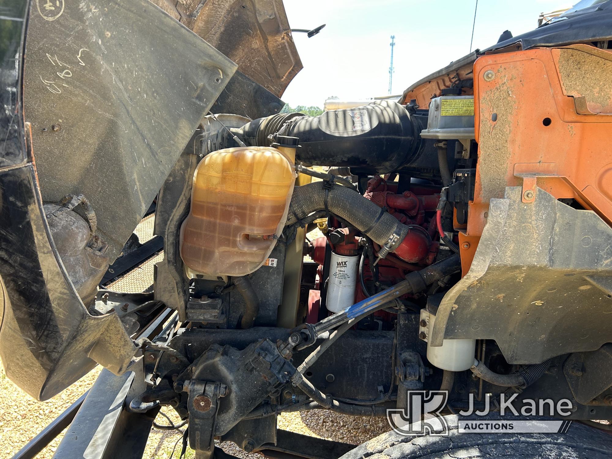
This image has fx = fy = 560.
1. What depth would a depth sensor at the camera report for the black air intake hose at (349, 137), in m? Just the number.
1.66
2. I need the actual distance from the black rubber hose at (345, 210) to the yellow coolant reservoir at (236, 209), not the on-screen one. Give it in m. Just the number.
0.34
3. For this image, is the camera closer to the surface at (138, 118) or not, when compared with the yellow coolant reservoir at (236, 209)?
Yes
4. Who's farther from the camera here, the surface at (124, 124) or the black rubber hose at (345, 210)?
black rubber hose at (345, 210)
